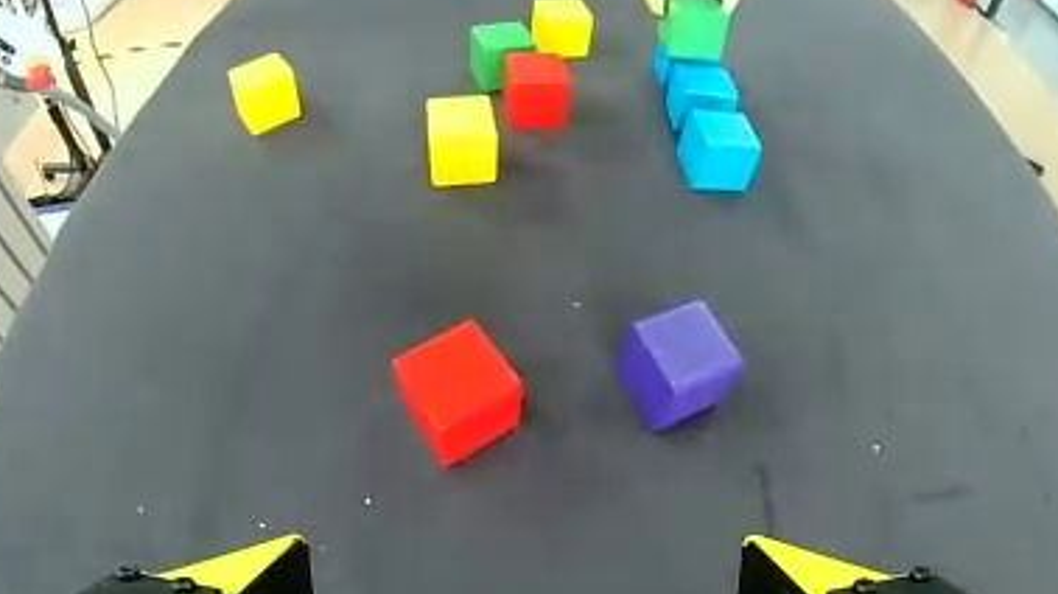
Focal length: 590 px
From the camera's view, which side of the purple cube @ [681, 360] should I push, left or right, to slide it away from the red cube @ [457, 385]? left
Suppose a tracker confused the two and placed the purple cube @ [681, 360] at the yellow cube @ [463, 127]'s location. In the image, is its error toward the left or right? left
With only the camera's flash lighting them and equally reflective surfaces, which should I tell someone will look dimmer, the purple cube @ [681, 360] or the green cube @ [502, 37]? the green cube
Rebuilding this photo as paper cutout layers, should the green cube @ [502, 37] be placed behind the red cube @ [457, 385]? yes
